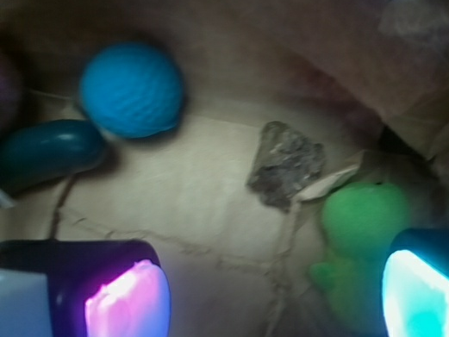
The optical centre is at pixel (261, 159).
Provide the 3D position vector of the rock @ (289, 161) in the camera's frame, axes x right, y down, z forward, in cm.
1.2, 0.1, 11.9
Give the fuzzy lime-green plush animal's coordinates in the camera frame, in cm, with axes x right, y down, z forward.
3.9, 2.1, 10.8
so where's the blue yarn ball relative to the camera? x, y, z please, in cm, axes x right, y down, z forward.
-5.2, -3.0, 11.0
